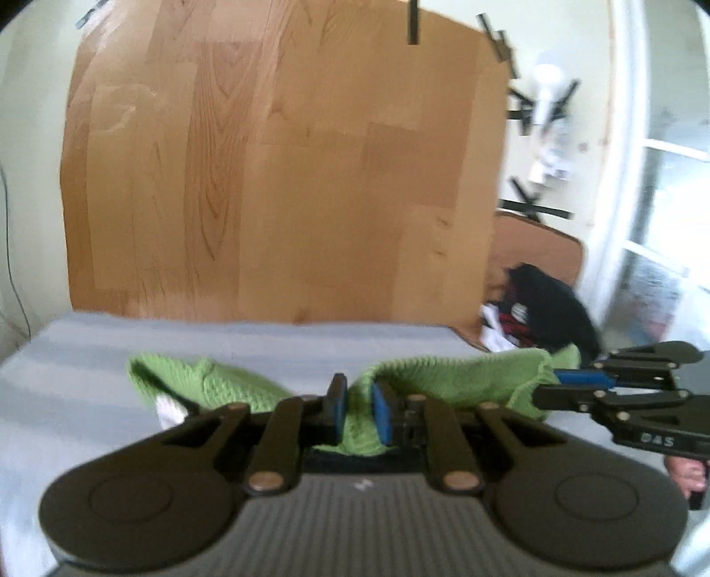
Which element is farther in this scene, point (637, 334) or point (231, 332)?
point (637, 334)

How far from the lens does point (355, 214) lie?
1.766 ft

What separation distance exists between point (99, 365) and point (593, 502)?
511 mm

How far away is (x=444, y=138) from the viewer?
51.4cm

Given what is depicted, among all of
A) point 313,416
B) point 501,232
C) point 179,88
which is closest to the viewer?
point 313,416

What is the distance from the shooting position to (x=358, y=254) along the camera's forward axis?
22.32 inches

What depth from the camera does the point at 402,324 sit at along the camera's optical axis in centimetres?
63.5

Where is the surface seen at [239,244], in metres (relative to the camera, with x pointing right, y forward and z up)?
(-0.201, 0.512, 0.097)

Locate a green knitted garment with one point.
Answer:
(448, 382)

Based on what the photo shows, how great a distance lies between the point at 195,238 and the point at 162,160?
143mm

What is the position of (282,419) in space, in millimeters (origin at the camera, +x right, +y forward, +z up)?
(-22, 85, -32)

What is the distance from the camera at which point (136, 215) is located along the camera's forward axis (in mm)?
444

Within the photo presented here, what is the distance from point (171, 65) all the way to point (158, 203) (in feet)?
0.773

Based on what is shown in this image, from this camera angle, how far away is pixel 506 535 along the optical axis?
0.042 m

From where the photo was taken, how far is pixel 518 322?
0.520 metres

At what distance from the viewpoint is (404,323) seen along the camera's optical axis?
63.6 cm

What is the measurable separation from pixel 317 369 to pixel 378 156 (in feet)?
1.135

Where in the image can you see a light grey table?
[66, 382]

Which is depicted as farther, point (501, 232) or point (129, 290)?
point (501, 232)

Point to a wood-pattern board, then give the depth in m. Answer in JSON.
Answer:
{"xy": [275, 167], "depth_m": 0.478}
